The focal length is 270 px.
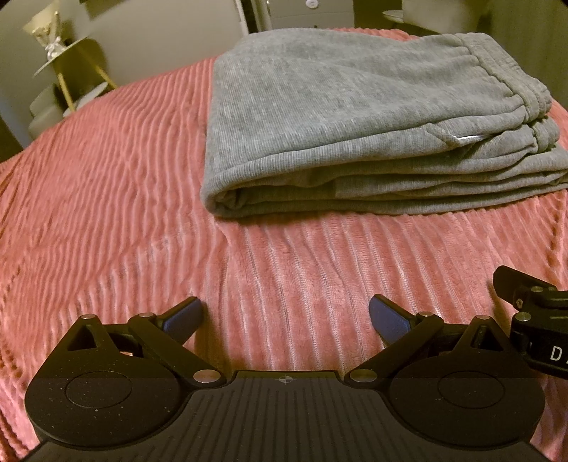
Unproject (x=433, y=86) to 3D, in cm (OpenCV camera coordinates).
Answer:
(12.4, -12.6, 17.5)

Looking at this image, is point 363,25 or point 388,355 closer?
point 388,355

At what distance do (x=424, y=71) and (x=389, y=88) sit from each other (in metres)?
0.083

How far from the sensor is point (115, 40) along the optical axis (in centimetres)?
115.3

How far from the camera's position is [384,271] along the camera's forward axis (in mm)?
144

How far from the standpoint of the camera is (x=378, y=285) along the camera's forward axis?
141 millimetres

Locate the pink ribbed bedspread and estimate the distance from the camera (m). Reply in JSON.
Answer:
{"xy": [107, 199], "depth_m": 0.210}

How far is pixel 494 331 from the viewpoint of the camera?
0.212 ft

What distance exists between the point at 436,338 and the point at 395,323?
2.9cm

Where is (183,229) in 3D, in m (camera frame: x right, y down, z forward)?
(-0.075, -0.004, 0.177)

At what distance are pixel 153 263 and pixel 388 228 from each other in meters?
0.159

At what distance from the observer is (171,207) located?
0.189m

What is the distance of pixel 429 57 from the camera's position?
18.5cm

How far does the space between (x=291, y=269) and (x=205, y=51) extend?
1.842 metres

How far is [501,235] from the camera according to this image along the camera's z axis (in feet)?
0.492

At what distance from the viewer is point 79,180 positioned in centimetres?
23.8

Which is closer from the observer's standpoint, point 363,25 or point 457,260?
point 457,260

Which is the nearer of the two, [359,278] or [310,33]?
[359,278]

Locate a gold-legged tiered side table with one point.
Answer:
(65, 92)
